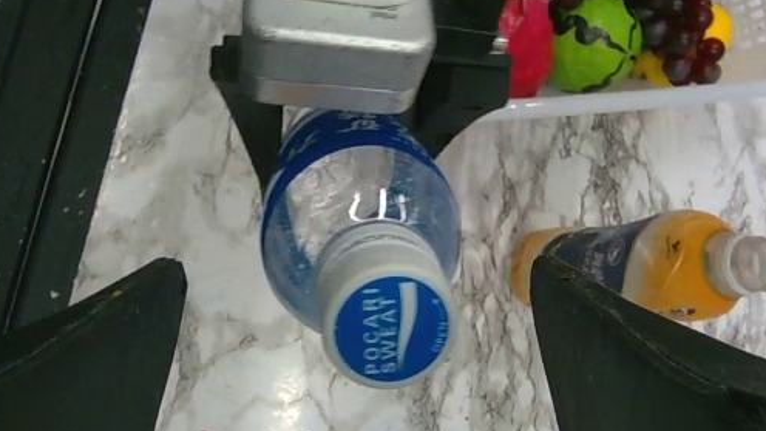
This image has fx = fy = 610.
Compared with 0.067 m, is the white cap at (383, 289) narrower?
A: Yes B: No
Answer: A
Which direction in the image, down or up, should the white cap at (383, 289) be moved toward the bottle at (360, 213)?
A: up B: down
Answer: A
